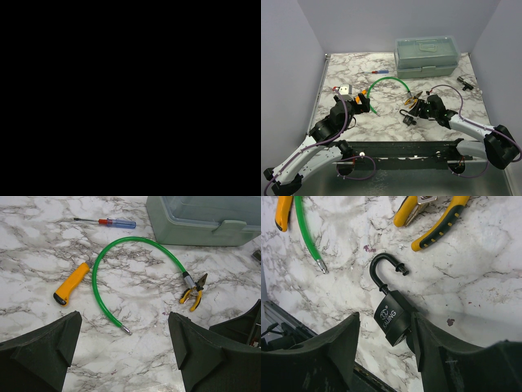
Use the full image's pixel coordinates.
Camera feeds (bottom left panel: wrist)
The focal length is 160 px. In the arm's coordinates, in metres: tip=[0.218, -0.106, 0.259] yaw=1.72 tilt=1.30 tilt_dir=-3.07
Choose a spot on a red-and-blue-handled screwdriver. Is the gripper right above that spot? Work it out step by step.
Red-and-blue-handled screwdriver: pixel (118, 223)
Going straight down, the gripper lands at: (100, 346)
Error right in the picture ~ 0.026 m
Error up in the picture ~ 0.372 m
Picture right, in the arm's axes = (cos(yaw), sin(yaw)) = (cos(1.72), sin(1.72)) = (-0.149, 0.989)
Picture up, in the arm's axes = (-sin(yaw), cos(yaw)) = (-0.989, -0.149)
Move = error right * picture right + error up * picture up = 0.026 * (-0.149, 0.989) + 0.372 * (-0.989, -0.149) = (-0.372, -0.030) m
Goal = tip + move = (0.218, -0.106) + (-0.372, -0.030) = (-0.154, -0.136) m
Length of the move = sqrt((-0.372)**2 + (-0.030)**2) = 0.373 m
Lined up (within 0.02 m)? 0.373 >= 0.02, so no
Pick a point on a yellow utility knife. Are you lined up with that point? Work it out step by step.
Yellow utility knife: pixel (71, 284)
Going straight down, the gripper lands at: (100, 346)
Error right in the picture ~ -0.081 m
Error up in the picture ~ 0.139 m
Picture right, in the arm's axes = (cos(yaw), sin(yaw)) = (cos(1.72), sin(1.72)) = (-0.149, 0.989)
Picture up, in the arm's axes = (-sin(yaw), cos(yaw)) = (-0.989, -0.149)
Move = error right * picture right + error up * picture up = -0.081 * (-0.149, 0.989) + 0.139 * (-0.989, -0.149) = (-0.125, -0.101) m
Goal = tip + move = (0.218, -0.106) + (-0.125, -0.101) = (0.093, -0.207) m
Length of the move = sqrt((-0.125)**2 + (-0.101)**2) = 0.161 m
Lined up (within 0.02 m)? 0.161 >= 0.02, so no
